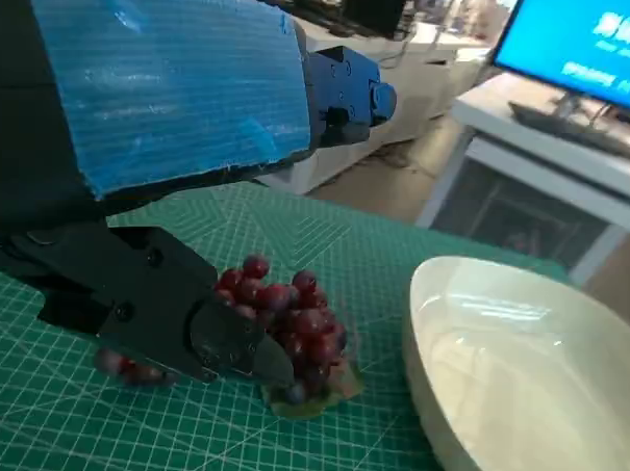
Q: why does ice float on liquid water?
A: Water expands as it freezes, so ice is less dense than the liquid.
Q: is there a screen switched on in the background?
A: Yes, it's lit up blue
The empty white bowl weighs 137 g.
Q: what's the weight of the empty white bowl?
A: 137 g
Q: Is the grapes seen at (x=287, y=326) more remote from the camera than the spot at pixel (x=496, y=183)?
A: Nope.
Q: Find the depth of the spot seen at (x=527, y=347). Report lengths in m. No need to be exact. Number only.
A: 0.38
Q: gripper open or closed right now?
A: It looks open, though the view of the jaws is partial.
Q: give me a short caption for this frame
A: Robot gripper over red grapes beside a white bowl
